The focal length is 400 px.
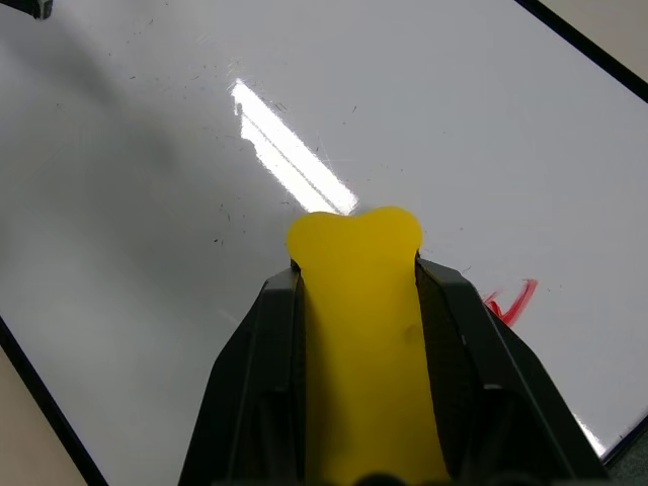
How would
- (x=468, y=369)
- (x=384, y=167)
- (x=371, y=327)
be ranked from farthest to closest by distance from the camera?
1. (x=384, y=167)
2. (x=371, y=327)
3. (x=468, y=369)

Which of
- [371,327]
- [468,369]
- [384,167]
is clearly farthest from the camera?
[384,167]

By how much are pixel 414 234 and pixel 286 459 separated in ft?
0.193

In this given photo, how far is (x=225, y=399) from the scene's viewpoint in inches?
2.43

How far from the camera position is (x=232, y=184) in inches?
5.46

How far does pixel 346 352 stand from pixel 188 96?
109mm

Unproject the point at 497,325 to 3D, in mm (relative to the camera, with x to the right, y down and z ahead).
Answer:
(32, 15, 71)

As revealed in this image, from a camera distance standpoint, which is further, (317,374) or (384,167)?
(384,167)

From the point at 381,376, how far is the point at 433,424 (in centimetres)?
1.4

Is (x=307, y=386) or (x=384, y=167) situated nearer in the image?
(x=307, y=386)

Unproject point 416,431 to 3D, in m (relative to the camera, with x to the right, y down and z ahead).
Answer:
(0.020, 0.039, 0.081)

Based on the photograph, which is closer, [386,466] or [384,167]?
[386,466]

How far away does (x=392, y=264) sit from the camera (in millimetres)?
97

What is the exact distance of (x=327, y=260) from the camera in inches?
3.81

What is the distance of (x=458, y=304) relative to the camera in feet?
0.244

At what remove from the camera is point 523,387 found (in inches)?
2.41

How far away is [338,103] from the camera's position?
0.141 metres

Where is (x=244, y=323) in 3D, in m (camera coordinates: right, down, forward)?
(-0.014, 0.015, 0.073)

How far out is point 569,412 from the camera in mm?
60

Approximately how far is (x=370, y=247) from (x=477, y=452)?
0.049 m

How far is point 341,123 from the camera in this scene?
0.140 meters

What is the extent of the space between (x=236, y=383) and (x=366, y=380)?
0.034 metres
